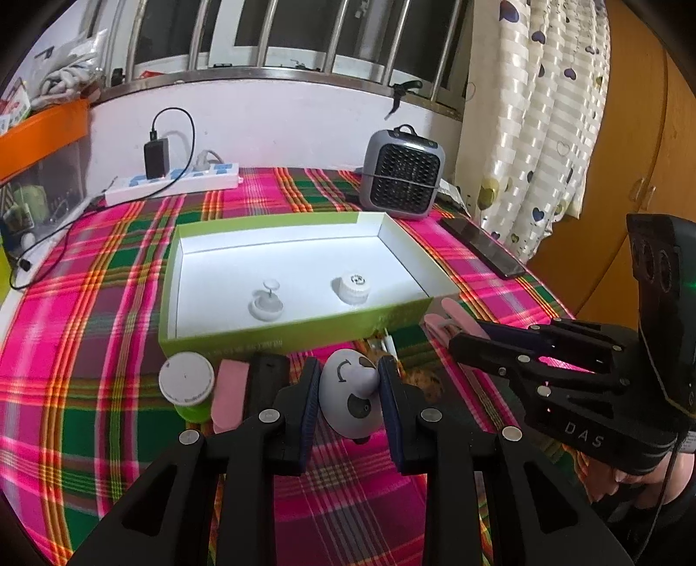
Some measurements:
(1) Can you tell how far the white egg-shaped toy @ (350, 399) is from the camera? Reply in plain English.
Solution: Depth: 10.9 cm.
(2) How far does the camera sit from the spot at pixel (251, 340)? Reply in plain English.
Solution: Its depth is about 16.0 cm.
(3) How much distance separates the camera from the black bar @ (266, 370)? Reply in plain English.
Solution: Roughly 15.5 cm from the viewpoint.
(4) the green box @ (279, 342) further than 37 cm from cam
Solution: No.
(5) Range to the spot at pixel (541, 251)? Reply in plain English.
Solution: Approximately 85.4 cm.
